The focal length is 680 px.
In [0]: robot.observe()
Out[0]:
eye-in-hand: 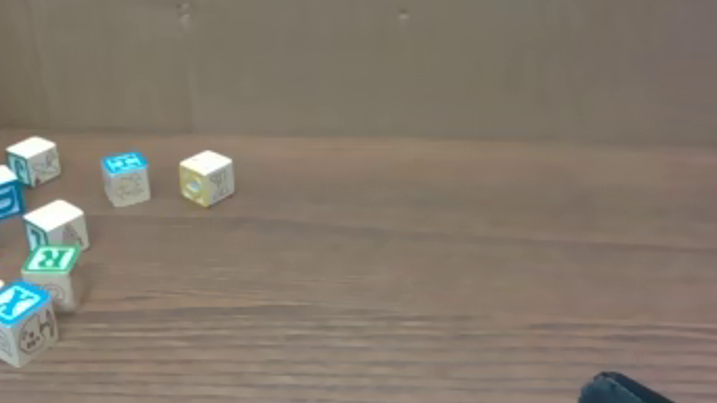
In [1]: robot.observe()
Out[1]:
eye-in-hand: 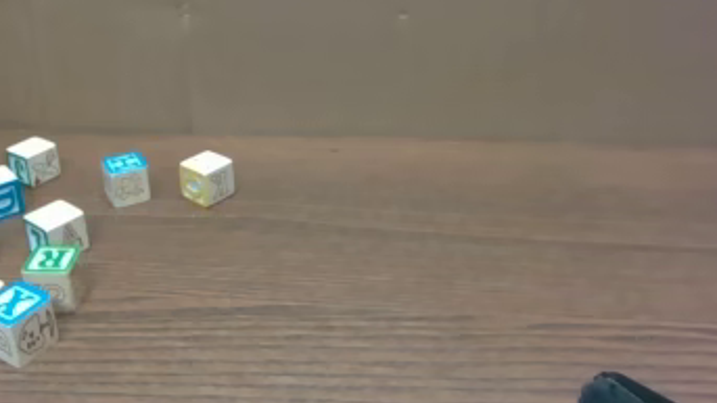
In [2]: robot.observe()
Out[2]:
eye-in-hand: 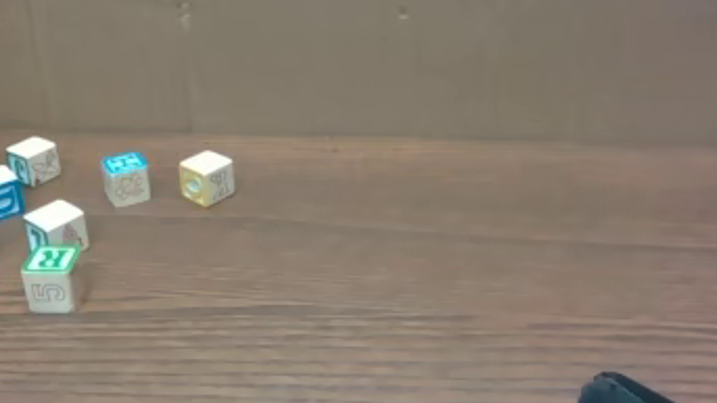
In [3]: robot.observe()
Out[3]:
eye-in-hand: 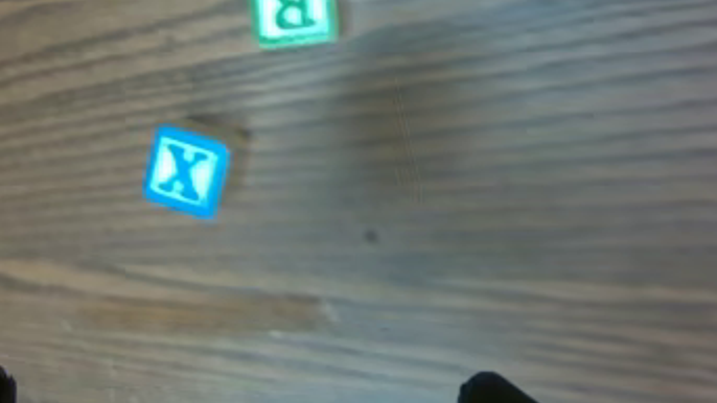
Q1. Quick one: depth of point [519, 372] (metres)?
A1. About 0.292 m.

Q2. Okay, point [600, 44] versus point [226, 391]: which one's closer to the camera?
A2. Point [600, 44] is the nearer one.

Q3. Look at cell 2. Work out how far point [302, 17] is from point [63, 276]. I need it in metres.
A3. Around 0.313 m, point to point.

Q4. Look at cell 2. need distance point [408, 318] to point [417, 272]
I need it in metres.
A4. About 0.047 m.

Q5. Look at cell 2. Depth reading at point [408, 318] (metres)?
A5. Around 0.409 m.

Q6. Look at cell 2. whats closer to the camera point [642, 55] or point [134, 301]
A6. point [134, 301]

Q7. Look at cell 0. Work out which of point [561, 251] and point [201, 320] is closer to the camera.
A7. Point [201, 320] is nearer.

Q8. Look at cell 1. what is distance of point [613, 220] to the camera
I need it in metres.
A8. I'd say 0.521 m.

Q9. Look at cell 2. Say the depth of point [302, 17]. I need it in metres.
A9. Depth: 0.583 m.

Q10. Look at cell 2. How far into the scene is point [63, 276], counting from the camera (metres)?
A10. The depth is 0.381 m.

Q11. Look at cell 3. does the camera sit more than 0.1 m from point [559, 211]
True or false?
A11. true

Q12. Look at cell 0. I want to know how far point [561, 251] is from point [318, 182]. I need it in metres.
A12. It comes to 0.188 m.

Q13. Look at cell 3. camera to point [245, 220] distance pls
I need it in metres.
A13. 0.289 m.

